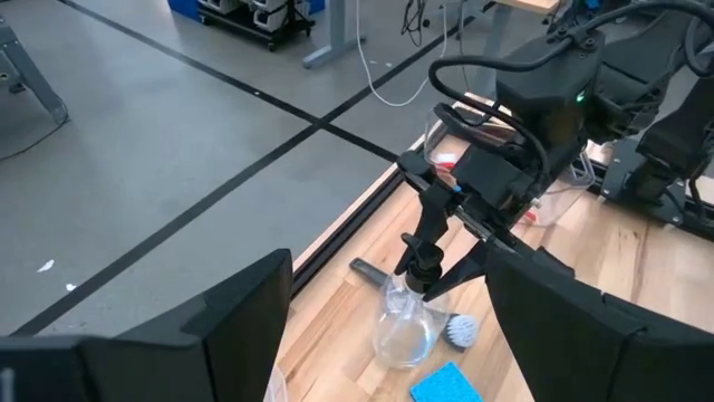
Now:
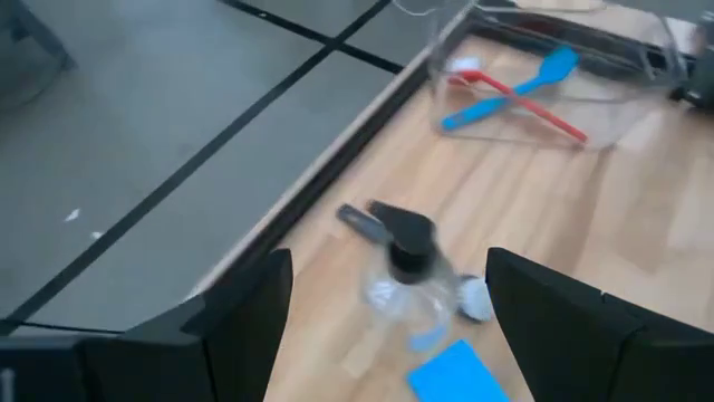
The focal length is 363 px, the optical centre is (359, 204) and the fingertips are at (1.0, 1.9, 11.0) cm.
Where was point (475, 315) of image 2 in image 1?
[460, 343]
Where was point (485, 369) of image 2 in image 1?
[469, 384]
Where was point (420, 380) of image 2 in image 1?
[420, 393]
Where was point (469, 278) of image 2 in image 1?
[454, 315]
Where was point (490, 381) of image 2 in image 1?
[473, 393]
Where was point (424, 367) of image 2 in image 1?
[422, 384]
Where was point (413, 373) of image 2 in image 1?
[414, 388]
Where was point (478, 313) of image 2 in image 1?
[462, 341]
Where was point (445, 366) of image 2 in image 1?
[438, 382]
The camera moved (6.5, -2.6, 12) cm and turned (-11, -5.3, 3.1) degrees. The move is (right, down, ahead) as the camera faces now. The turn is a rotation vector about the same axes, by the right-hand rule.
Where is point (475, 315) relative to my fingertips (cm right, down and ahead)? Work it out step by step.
Same point in image 1: (460, 343)
Lens distortion: small
Corrected for the turn = (460, 343) rotated by (11, 5.3, -3.1) degrees = (496, 264)
Disparity in y = 264 - 315 = -51 px
Pixels from centre = 264 - 204 = 60 px
Depth = (focal length * move down - pixels from centre * move ahead) / disparity = (363 * (-2.6) - 60 * 12) / (-51) = (-943.8 - 720) / (-51) = -1663.8 / (-51) = 32.6 cm
Right of the camera = (x - centre x) * depth / focal length = (475 - 359) * 32.6 / 363 = 10.4 cm
Down from the camera = (y - centre y) * depth / focal length = (315 - 204) * 32.6 / 363 = 10.0 cm
Offset = (right, down, depth) - fingertips = (10.4, 10.0, 32.6) - (1.0, 1.9, 11.0) = (9.4, 8.1, 21.6) cm
Between the fingers? no
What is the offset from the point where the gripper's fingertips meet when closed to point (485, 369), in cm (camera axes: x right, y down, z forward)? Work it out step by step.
Same point in image 1: (469, 384)
Lens distortion: small
Corrected for the turn = (469, 384) rotated by (11, 5.3, -3.1) degrees = (505, 301)
Disparity in y = 301 - 369 = -68 px
Pixels from centre = 301 - 204 = 97 px
Depth = (focal length * move down - pixels from centre * move ahead) / disparity = (363 * (-2.6) - 97 * 12) / (-68) = (-943.8 - 1164) / (-68) = -2107.8 / (-68) = 31.0 cm
Right of the camera ~ 10.8 cm
Down from the camera ~ 14.2 cm
Offset = (right, down, depth) - fingertips = (10.8, 14.2, 31.0) - (1.0, 1.9, 11.0) = (9.8, 12.3, 20.0) cm
Between the fingers? no
